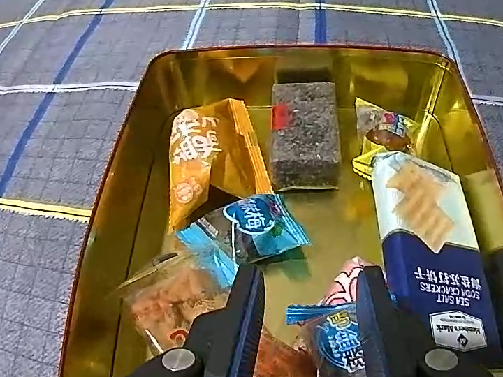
Query: Would tapping the gold tin seen at (119, 169) from the left move it closer to the middle of the image? Format: JSON
Result: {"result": "yes"}
Query: A lid slides in horizontally and hides the orange packet seen at (206, 155) only after hiding the dark bar. From which side of the image does it enter: left or right? Format: JSON
Result: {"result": "right"}
Query: Using column numbers that increase to the right, is the column of the dark bar the bigger number compared with the orange packet seen at (206, 155)? Format: JSON
Result: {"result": "yes"}
Query: Which side should I shove the gold tin seen at (119, 169) from, right or left, so it slides out of the frame across the closer side edge? Format: JSON
Result: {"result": "right"}
